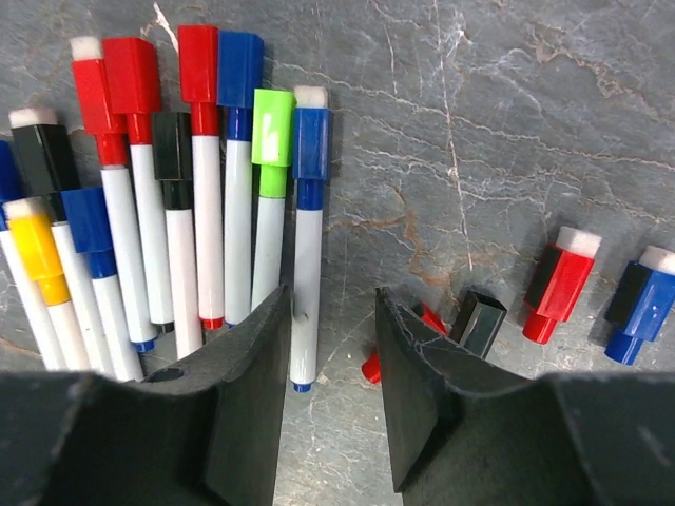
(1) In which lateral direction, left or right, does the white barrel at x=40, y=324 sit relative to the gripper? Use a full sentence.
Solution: The side of the gripper that the white barrel at x=40, y=324 is on is the left.
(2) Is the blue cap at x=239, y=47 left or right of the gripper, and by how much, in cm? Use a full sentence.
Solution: The side offset from the fingertips to the blue cap at x=239, y=47 works out to 2.9 centimetres to the left.
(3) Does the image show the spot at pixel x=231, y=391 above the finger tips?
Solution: No.
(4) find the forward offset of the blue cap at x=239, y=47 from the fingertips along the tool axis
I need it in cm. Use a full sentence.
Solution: Projected onto the approach axis, the distance from the fingertips to the blue cap at x=239, y=47 comes to 5.0 centimetres.
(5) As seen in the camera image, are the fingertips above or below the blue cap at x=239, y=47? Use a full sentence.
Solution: The fingertips appear below the blue cap at x=239, y=47 in the camera image.
